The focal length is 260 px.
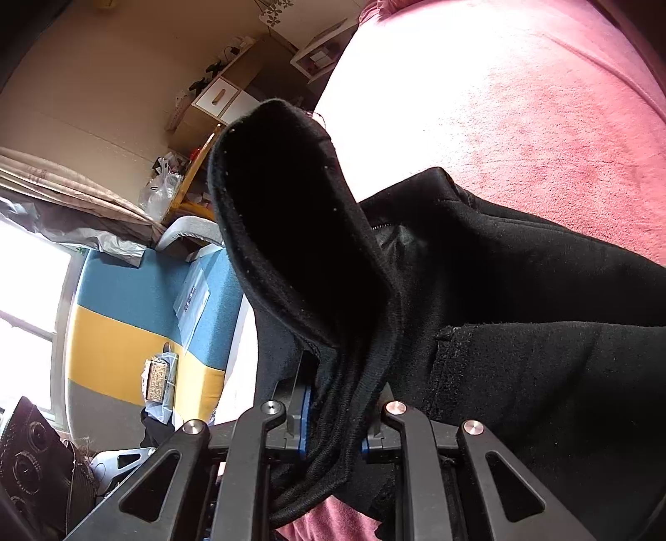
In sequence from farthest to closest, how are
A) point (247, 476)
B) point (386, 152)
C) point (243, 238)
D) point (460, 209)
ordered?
1. point (386, 152)
2. point (460, 209)
3. point (243, 238)
4. point (247, 476)

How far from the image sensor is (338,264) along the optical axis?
0.278 feet

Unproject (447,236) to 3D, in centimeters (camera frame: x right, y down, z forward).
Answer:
(7.8, -3.5, 15.2)

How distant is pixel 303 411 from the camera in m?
0.079

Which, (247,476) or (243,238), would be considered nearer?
(247,476)

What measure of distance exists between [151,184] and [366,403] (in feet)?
4.999

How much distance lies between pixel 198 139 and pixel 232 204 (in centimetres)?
151.6

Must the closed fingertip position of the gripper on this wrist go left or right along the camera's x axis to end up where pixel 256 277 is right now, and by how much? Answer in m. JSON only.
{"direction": "left", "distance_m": 0.023}

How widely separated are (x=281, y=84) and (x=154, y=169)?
1.037 meters

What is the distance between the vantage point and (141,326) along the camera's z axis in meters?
1.053

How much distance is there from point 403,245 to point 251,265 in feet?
0.433

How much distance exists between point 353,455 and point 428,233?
145 mm

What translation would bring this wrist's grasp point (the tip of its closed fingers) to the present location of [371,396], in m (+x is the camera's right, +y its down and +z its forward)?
(0.013, -0.002, -0.051)

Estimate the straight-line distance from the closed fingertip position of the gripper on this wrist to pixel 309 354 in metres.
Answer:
0.031

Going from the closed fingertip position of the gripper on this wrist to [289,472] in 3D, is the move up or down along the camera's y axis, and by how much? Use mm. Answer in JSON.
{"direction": "down", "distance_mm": 28}

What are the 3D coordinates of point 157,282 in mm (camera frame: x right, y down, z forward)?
(-868, -44, 1104)

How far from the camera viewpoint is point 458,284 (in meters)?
0.149

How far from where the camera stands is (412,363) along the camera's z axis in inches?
5.79

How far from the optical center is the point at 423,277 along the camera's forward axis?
0.162m

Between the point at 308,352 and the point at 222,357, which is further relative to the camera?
the point at 222,357

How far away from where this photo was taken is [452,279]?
0.152 metres

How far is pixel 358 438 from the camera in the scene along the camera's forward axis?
7.2 cm

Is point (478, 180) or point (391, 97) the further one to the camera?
point (391, 97)

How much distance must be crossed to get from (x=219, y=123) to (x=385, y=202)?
4.181 feet

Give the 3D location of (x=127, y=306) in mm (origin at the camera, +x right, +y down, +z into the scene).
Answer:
(-1006, 74, 1008)

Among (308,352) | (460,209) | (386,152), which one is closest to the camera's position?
(308,352)

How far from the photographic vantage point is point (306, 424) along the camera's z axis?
75mm
